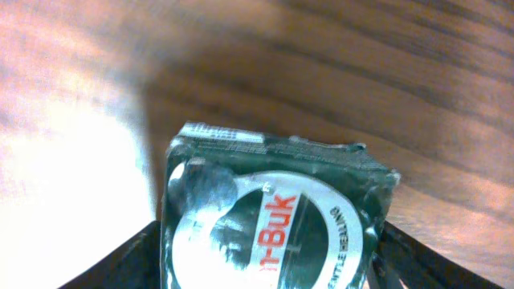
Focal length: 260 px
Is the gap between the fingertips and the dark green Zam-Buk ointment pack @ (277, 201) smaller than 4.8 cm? yes
